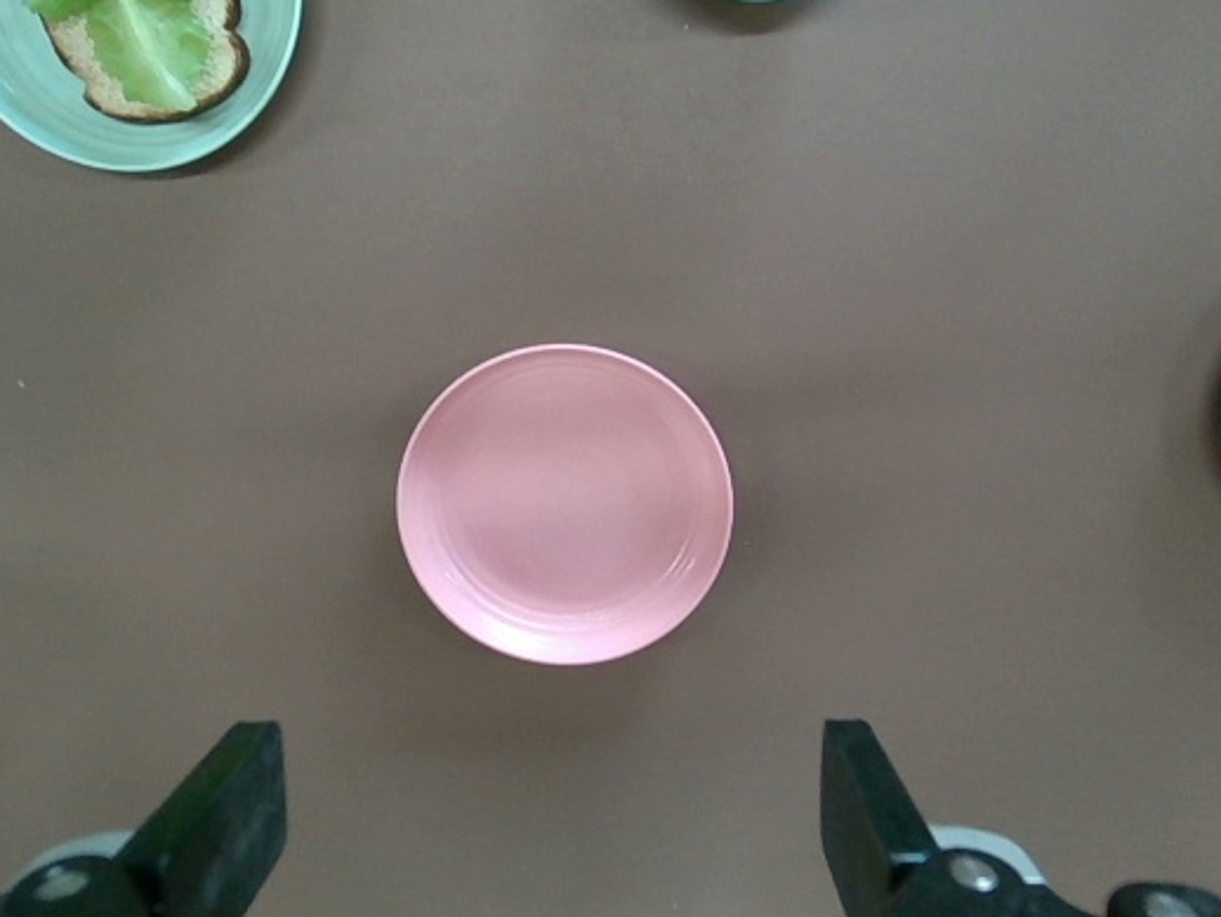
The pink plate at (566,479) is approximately 0.197 metres in width.
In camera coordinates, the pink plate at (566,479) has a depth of 0.557 metres.
